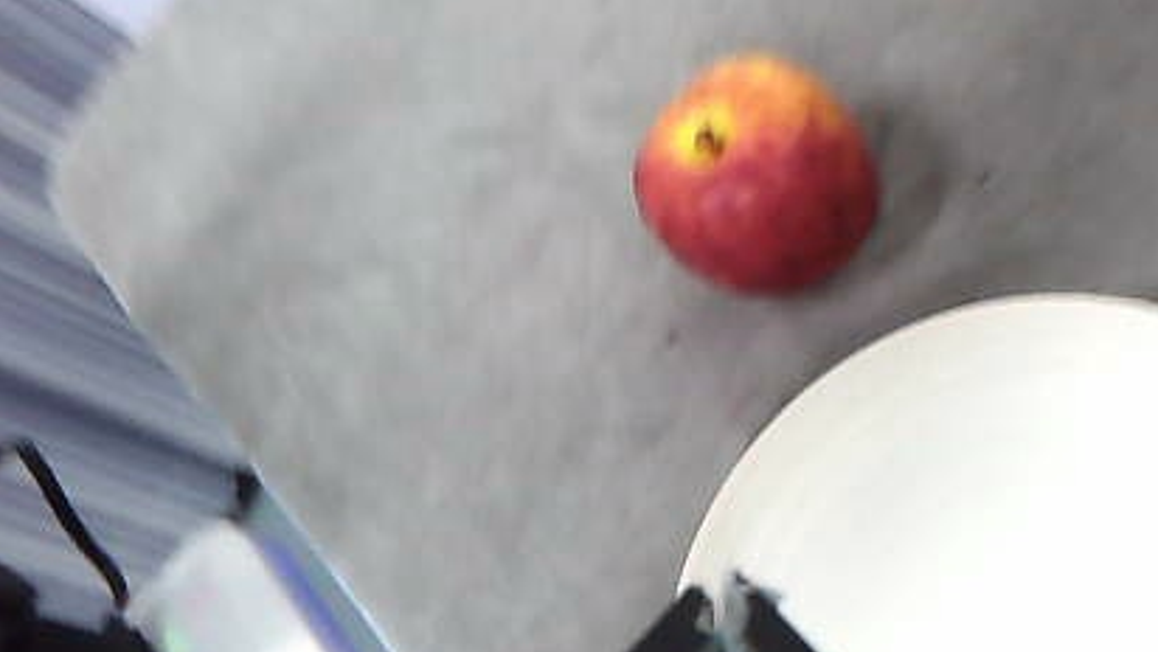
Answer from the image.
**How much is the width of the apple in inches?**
2.9 inches

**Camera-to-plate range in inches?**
13.5 inches

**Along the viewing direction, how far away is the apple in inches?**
14.9 inches

